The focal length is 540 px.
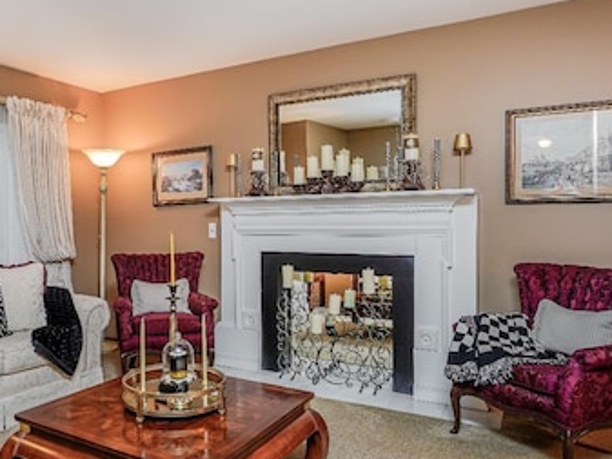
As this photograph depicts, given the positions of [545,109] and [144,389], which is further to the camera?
[545,109]

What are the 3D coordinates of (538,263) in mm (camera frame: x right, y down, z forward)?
(1346, 207, 3522)

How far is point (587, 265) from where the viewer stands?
11.7 ft

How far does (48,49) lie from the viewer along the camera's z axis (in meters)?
3.79

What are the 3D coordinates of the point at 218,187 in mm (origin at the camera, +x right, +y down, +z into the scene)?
(-778, -363, 4615)

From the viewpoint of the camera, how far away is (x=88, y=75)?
4497 mm

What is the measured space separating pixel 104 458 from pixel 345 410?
74.9 inches

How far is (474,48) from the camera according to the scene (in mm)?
3823

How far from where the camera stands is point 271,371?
13.9ft

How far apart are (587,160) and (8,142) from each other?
413 cm

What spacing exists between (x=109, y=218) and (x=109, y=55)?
1.70 m

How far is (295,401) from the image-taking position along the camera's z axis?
2426mm

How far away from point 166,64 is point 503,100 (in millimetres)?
2551

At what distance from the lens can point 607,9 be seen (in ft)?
11.6

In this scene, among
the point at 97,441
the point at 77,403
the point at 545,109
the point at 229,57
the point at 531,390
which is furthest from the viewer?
the point at 229,57

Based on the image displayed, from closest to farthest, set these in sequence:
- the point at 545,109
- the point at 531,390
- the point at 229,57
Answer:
the point at 531,390 < the point at 545,109 < the point at 229,57

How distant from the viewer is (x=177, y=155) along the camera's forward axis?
4.74 meters

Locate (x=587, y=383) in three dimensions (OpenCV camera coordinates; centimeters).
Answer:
(123, 70, 269)

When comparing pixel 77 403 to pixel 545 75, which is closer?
pixel 77 403

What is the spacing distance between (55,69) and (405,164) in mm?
2970

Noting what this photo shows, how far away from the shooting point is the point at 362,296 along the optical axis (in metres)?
4.08

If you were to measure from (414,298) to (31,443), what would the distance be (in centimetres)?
264
